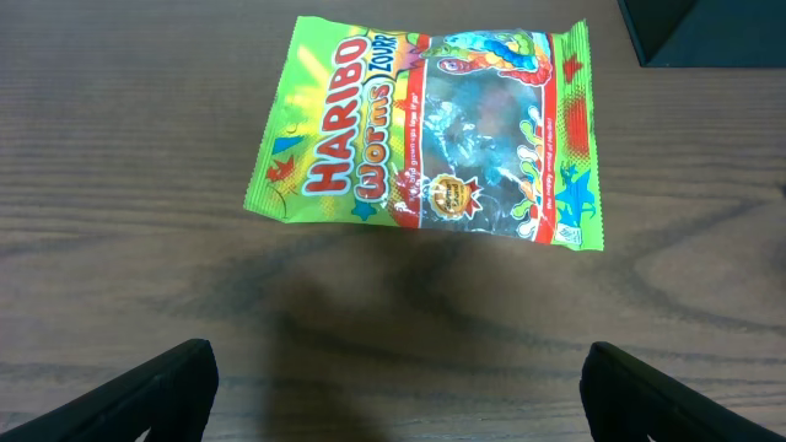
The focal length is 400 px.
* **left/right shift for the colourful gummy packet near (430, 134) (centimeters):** right: 2
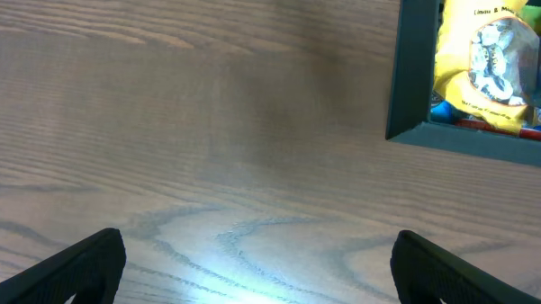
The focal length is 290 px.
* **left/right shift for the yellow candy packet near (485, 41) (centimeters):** right: 21
